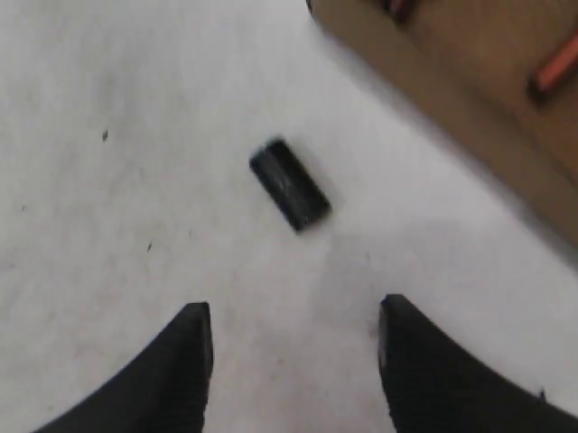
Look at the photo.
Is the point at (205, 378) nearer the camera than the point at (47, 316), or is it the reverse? It's the point at (205, 378).
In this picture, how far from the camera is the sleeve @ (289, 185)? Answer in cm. Its depth is about 16.0 centimeters.
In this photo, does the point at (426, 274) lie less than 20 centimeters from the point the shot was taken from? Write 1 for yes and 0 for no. 1
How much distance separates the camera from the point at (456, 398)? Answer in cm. Roughly 7.3 centimeters.
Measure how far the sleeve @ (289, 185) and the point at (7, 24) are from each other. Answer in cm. approx 13.9 centimeters
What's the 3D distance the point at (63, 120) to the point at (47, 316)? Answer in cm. That's roughly 8.5 centimeters.
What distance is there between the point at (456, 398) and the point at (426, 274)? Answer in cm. 9.6 centimeters or so.
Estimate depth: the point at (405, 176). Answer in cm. Its depth is about 16.5 centimeters.
